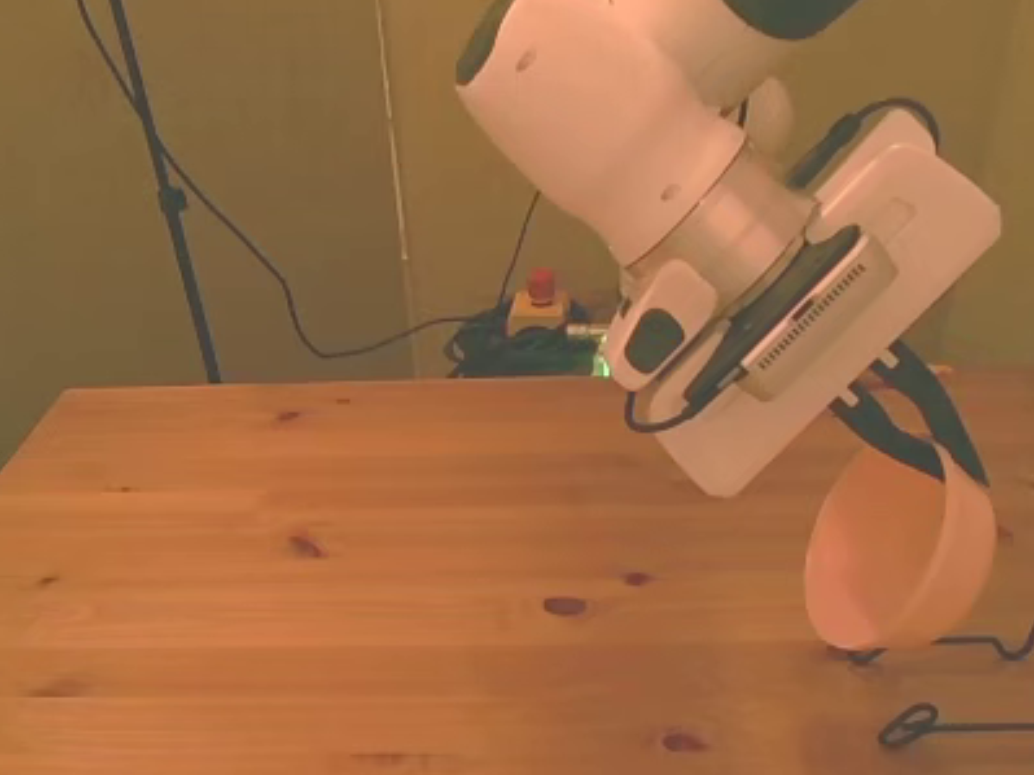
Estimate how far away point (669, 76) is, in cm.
46.9
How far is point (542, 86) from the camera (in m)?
0.458
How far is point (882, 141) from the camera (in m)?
0.489
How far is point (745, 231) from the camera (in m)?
0.473
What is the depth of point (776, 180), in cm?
48.2
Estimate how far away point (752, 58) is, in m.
0.498
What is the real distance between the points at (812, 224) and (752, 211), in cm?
4.1
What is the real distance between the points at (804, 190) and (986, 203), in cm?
8.5
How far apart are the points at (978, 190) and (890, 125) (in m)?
0.052
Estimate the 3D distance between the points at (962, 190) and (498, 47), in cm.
22.9
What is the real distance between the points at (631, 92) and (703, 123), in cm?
4.0
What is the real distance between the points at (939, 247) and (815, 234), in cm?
6.0
